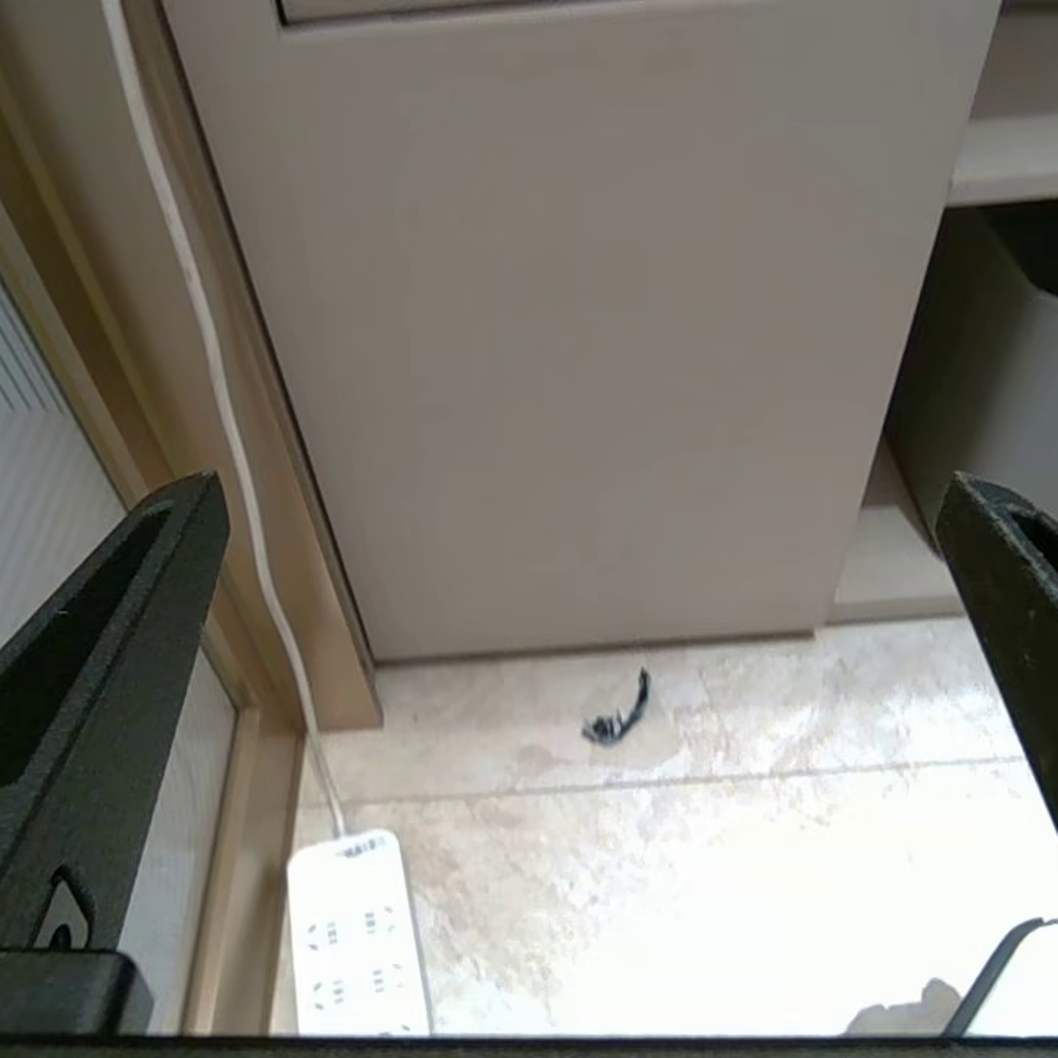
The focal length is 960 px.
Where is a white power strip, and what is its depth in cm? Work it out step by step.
Position in the image: (357, 933)
Opposite edges: (292, 943), (415, 930)
Apparent size = √((415 − 292)² + (943 − 930)²) = 124 px
Real size ≈ 8.5 cm
Distance from the camera = focal length × real size / apparent size = 960 × 8.5 / 124 = 65.8 cm
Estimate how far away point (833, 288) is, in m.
0.554
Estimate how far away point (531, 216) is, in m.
0.510
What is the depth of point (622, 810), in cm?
74.5
